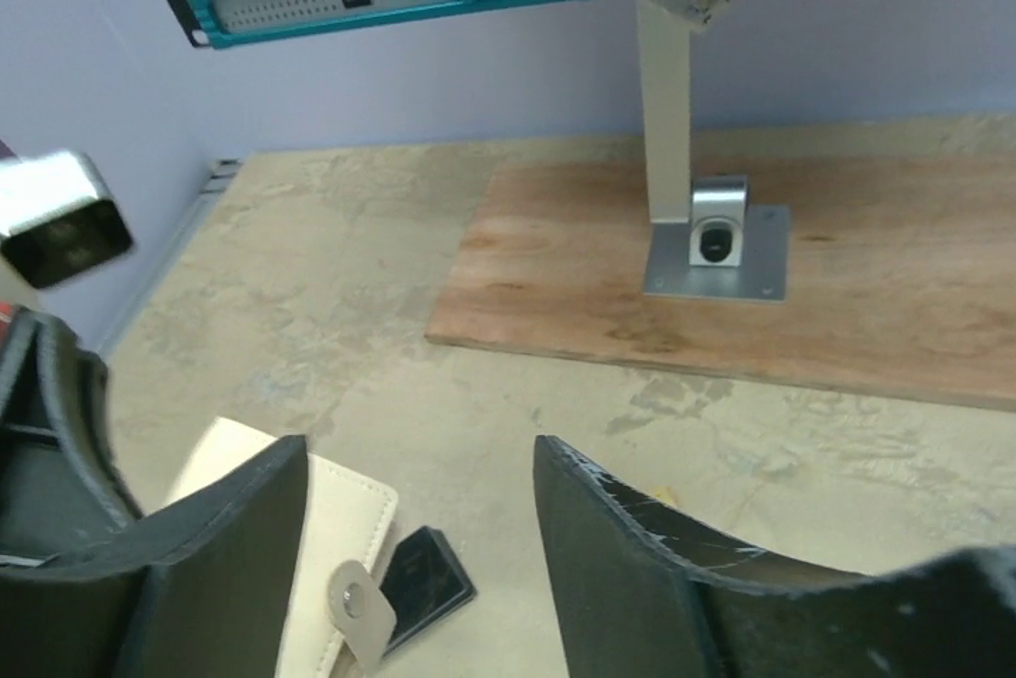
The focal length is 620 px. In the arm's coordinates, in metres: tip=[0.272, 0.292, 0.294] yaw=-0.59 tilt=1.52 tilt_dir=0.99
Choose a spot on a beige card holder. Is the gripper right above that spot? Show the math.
Beige card holder: at (353, 502)
Spot straight below the gripper: below the picture
Gap right in the picture ≈ -0.050 m
Gap up in the picture ≈ 0.026 m
Picture right, in the arm's axes = (cos(yaw), sin(yaw)) = (cos(-0.59), sin(-0.59)) = (0.831, -0.556)
Picture up, in the arm's axes = (-sin(yaw), cos(yaw)) = (0.556, 0.831)
Move = gap right * picture right + gap up * picture up = -0.050 * (0.831, -0.556) + 0.026 * (0.556, 0.831) = (-0.027, 0.049) m
Goal = tip + move = (0.272, 0.292) + (-0.027, 0.049) = (0.245, 0.341) m
Distance to move = sqrt((-0.027)^2 + 0.049^2) = 0.056 m
Lined up (within 0.02 m)? 0.056 >= 0.02, so no
